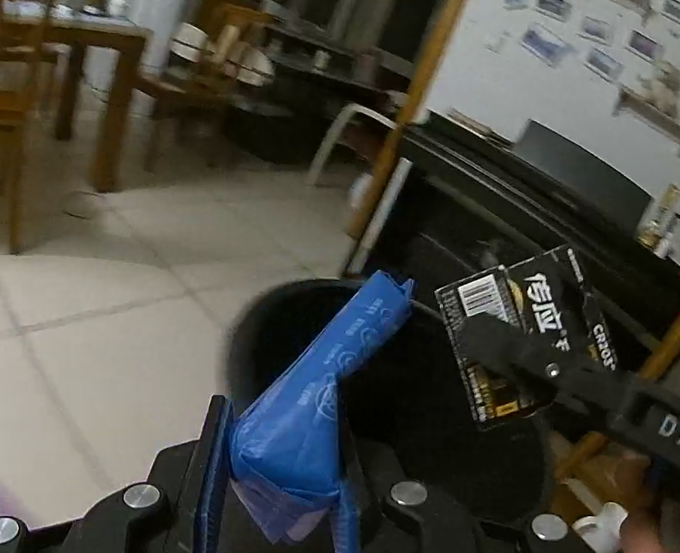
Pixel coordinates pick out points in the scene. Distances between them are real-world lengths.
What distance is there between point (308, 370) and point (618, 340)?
167.0cm

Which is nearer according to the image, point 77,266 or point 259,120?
point 77,266

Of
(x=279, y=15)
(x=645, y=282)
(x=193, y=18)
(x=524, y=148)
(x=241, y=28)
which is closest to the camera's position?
(x=645, y=282)

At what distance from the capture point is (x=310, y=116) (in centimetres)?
322.9

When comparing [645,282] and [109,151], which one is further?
[109,151]

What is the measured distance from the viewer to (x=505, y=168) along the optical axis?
167.4 centimetres

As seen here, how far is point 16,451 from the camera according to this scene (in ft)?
2.636

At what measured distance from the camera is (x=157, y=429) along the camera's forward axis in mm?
1056

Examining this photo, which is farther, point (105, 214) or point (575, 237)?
point (105, 214)

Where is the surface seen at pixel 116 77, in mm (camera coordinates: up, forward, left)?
(842, 1653, 897)

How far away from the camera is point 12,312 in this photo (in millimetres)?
1124

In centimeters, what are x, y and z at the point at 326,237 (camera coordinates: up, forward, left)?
(21.1, 252.1, 7.0)

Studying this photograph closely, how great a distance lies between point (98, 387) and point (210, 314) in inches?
20.66

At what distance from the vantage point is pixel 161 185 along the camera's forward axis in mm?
2238

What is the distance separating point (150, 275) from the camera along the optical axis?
1.573 metres

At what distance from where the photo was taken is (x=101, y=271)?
4.842 feet

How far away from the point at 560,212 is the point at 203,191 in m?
1.737

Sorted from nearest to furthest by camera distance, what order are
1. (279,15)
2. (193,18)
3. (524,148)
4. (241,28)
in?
(524,148), (241,28), (193,18), (279,15)

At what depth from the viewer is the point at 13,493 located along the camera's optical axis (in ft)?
2.362

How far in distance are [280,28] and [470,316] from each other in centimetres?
403.8

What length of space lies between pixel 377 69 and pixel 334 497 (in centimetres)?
491.5

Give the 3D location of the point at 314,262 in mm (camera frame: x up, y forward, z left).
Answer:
(67, 2197, 122)

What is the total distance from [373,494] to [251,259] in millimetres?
1932
